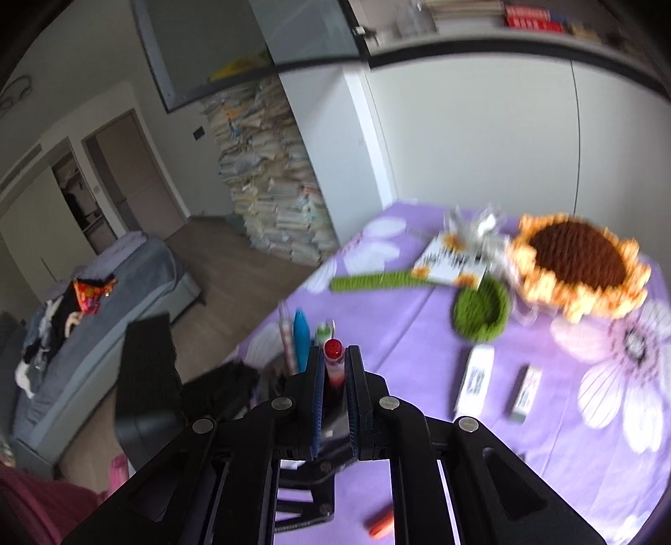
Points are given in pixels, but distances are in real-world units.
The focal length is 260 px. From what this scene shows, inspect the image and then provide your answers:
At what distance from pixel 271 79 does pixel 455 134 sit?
0.666 metres

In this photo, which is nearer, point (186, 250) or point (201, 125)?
point (201, 125)

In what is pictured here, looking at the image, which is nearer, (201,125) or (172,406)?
(172,406)

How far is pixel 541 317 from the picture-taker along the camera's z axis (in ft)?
0.733

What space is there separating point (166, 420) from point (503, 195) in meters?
0.713

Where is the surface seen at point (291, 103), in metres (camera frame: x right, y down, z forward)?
(-0.129, -0.562, 0.643)

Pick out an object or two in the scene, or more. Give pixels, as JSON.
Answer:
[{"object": "bed", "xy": [105, 302]}, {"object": "crochet sunflower", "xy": [583, 260]}]

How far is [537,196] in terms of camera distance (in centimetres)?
44.9

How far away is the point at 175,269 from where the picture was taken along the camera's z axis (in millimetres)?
1228

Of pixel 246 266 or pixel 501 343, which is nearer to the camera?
pixel 501 343

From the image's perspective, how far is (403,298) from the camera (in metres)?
0.316

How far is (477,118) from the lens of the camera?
428mm

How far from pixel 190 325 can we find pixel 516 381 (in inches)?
59.47

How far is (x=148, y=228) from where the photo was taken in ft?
9.650

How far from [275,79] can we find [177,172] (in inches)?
109.81

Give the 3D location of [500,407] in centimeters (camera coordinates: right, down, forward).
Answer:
(15.0, 10.9, 17.8)

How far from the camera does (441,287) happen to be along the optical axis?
308mm

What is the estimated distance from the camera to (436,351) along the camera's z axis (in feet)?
0.809
